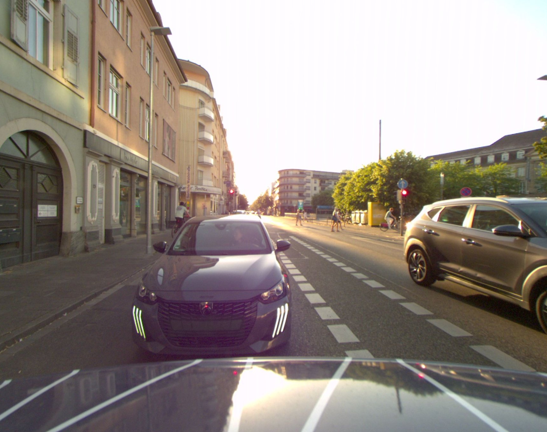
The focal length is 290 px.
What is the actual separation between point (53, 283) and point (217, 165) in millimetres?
42380

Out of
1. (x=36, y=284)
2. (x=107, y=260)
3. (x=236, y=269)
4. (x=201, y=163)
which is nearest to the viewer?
(x=236, y=269)

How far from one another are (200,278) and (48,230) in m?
6.85

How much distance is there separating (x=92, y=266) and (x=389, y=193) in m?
25.4

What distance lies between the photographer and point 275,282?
3.19 metres

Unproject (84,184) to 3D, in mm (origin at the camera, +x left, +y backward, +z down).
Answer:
(5873, -8526, -989)

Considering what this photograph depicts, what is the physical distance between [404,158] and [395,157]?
0.93 m

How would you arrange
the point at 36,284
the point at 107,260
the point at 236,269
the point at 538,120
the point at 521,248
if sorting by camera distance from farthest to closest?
the point at 538,120, the point at 107,260, the point at 36,284, the point at 521,248, the point at 236,269

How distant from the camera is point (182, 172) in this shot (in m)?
35.7

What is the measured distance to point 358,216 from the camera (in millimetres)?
33248

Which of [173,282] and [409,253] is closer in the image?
[173,282]

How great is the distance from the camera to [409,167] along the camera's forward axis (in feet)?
89.8

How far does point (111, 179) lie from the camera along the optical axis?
10347 millimetres

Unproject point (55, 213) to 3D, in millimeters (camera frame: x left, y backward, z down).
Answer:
(6196, -7735, -72)

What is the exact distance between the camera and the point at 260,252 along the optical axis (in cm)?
397

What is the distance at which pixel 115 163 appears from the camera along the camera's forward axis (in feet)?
34.2

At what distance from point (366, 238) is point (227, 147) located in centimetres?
5634

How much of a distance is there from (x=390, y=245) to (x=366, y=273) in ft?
23.1

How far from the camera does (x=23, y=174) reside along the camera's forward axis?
6.52 metres

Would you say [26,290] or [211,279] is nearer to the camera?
[211,279]

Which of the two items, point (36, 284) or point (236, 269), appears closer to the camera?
point (236, 269)

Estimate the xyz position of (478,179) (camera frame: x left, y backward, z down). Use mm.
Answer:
(-44754, -67710, -8163)

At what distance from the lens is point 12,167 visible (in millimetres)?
6186
